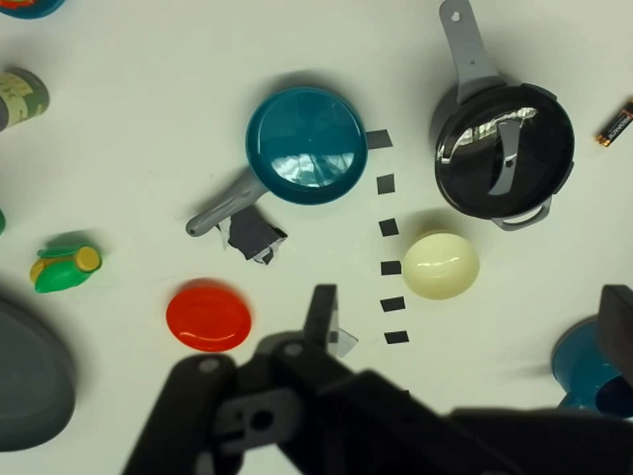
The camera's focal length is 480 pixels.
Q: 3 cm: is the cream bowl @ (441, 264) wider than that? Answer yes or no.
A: Yes.
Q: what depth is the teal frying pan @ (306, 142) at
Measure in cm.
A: 47.0
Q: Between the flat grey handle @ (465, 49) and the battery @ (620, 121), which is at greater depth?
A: battery
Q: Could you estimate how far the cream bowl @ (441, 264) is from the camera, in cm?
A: 52.0
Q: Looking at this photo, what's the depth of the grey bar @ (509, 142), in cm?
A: 38.0
